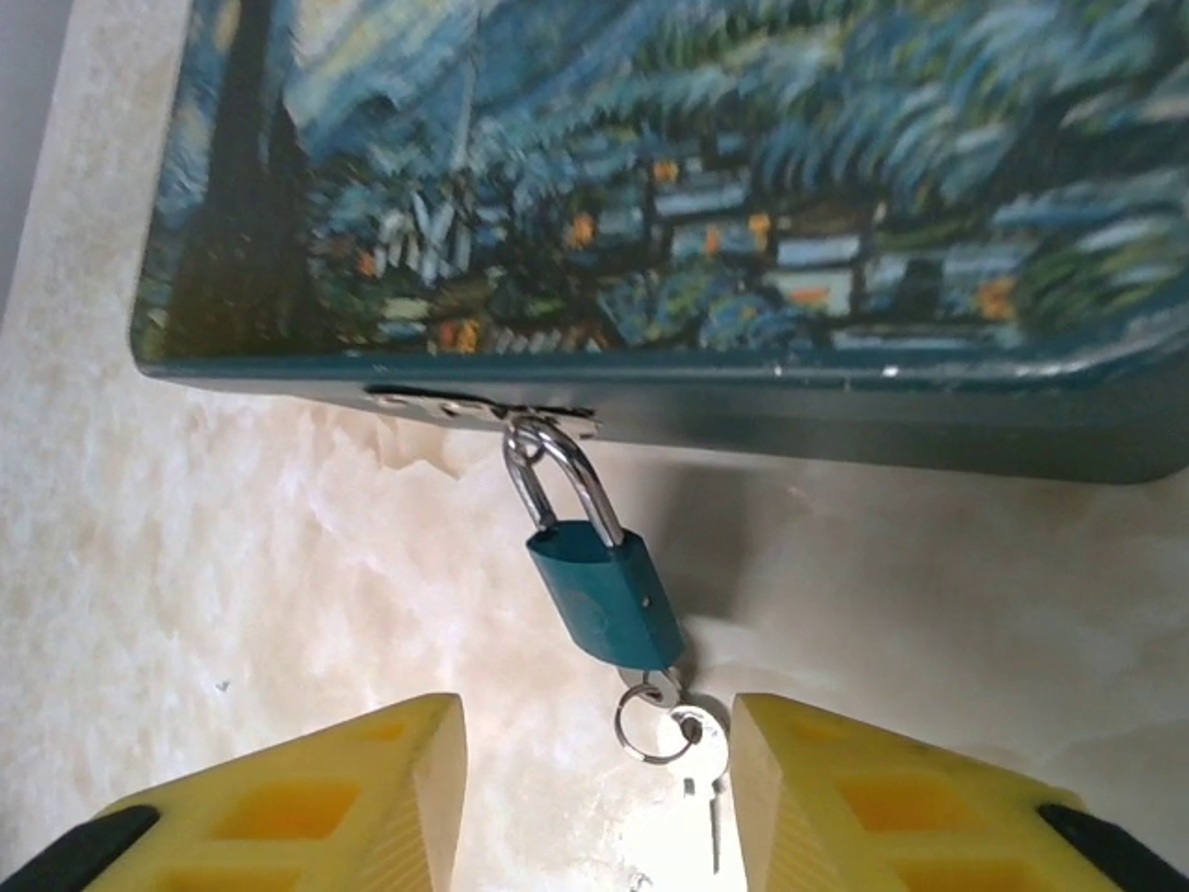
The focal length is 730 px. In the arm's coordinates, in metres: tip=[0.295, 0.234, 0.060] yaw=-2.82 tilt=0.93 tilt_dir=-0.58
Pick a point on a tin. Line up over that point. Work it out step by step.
Tin: pixel (744, 205)
Going straight down, the gripper lands at: (773, 699)
Gap right in the picture: about 0.038 m (measured parallel to the ground, though from here the point appears left of the landing spot)
Gap up in the picture: about 0.046 m
Picture right, in the arm's axes = (cos(yaw), sin(yaw)) = (cos(-2.82), sin(-2.82)) = (-0.949, -0.316)
Picture up, in the arm's axes = (-sin(yaw), cos(yaw)) = (0.316, -0.949)
Move = gap right * picture right + gap up * picture up = 0.038 * (-0.949, -0.316) + 0.046 * (0.316, -0.949) = (-0.022, -0.056) m
Target = tip + move = (0.295, 0.234) + (-0.022, -0.056) = (0.273, 0.178) m
Length of the move = sqrt((-0.022)^2 + (-0.056)^2) = 0.060 m
Lined up to begin with (within 0.02 m)? 0.060 >= 0.02, so no
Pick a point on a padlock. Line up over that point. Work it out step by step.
Padlock: pixel (604, 591)
Going straight down, the gripper lands at: (773, 699)
Gap right in the picture: about -0.015 m
Gap up in the picture: about 0.019 m
Picture right, in the arm's axes = (cos(yaw), sin(yaw)) = (cos(-2.82), sin(-2.82)) = (-0.949, -0.316)
Picture up, in the arm's axes = (-sin(yaw), cos(yaw)) = (0.316, -0.949)
Move = gap right * picture right + gap up * picture up = -0.015 * (-0.949, -0.316) + 0.019 * (0.316, -0.949) = (0.020, -0.013) m
Target = tip + move = (0.295, 0.234) + (0.020, -0.013) = (0.315, 0.221) m
Length of the move = sqrt(0.020^2 + (-0.013)^2) = 0.024 m
Lined up to begin with (within 0.02 m)? 0.024 >= 0.02, so no
